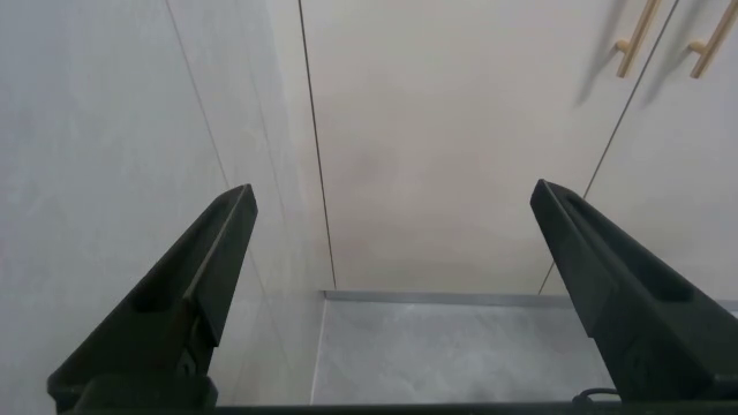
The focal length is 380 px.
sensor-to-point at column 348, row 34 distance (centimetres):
42.4
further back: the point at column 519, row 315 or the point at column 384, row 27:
point at column 519, row 315
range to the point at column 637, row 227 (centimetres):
62.0
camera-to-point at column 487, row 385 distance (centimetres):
72.4
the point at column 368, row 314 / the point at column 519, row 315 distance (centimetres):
33.0
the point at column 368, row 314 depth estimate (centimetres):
81.5
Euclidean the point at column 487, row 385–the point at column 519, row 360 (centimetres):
9.0
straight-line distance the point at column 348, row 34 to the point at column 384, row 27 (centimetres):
4.1
